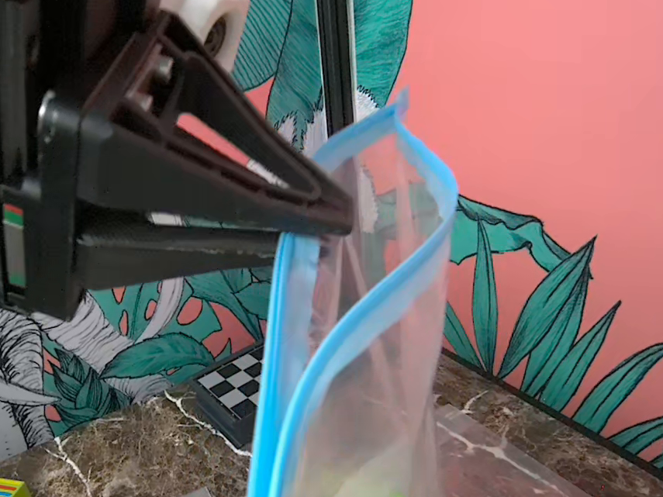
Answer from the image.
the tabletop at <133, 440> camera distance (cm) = 61.5
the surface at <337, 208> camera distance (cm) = 16.2
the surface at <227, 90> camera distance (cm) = 16.0
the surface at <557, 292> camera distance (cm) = 62.7
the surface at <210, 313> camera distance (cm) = 78.4
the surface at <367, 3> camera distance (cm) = 75.4
